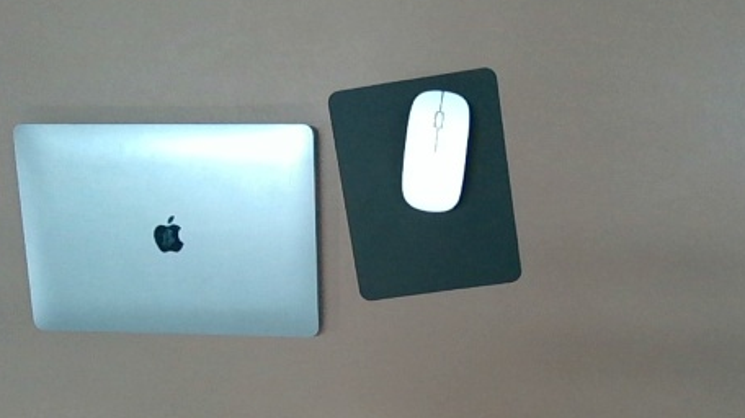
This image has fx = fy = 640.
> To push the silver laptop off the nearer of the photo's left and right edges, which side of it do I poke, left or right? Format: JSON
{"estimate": "right"}
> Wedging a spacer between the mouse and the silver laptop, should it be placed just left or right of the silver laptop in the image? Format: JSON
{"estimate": "right"}
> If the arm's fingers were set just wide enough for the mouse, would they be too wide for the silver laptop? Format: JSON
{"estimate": "no"}
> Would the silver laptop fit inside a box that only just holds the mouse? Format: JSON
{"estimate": "no"}
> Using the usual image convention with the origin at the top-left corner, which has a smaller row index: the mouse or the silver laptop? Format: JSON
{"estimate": "the mouse"}
